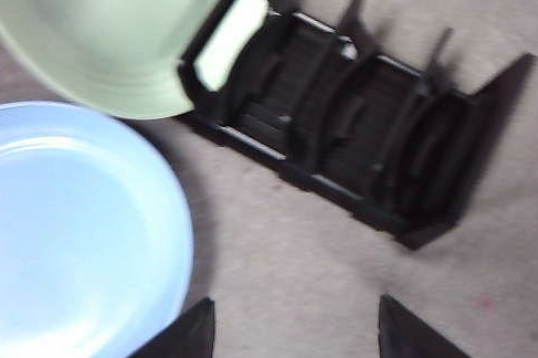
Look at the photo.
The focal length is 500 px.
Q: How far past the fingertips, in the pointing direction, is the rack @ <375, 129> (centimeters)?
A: It's 24.2 centimeters.
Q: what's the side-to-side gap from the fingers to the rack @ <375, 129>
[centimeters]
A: That's 5.6 centimeters right.
